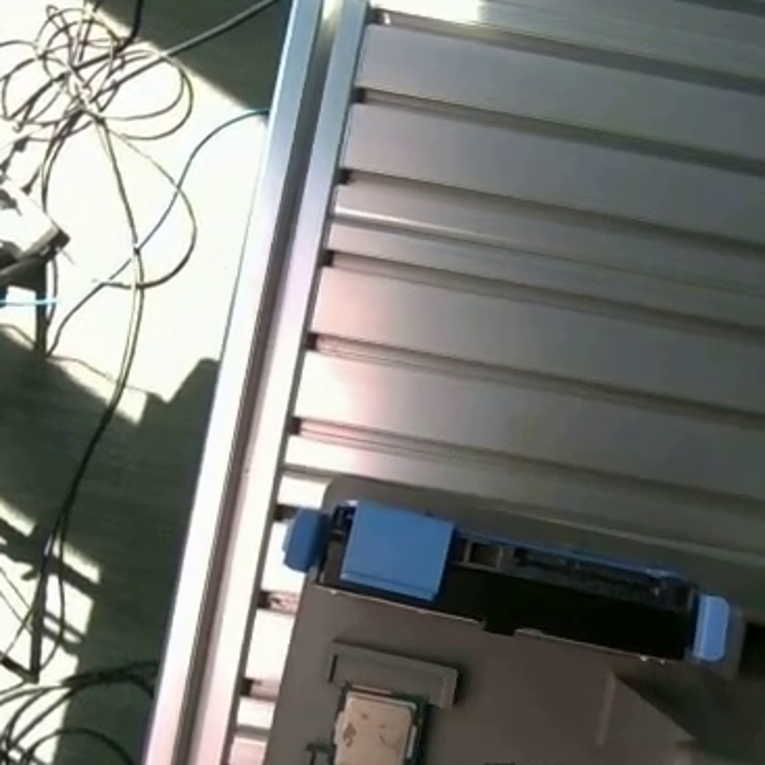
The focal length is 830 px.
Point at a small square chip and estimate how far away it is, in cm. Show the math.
Location: (378, 726)
Endpoints: (334, 727), (416, 740)
Apparent span = sqrt((416 - 334)^2 + (740 - 727)^2) = 83 px
True span: about 3.5 cm
Depth = focal length * true span / apparent span = 830 * 3.5 / 83 = 35.0 cm
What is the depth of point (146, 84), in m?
1.23
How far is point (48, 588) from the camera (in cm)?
119.8
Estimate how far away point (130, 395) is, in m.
1.21
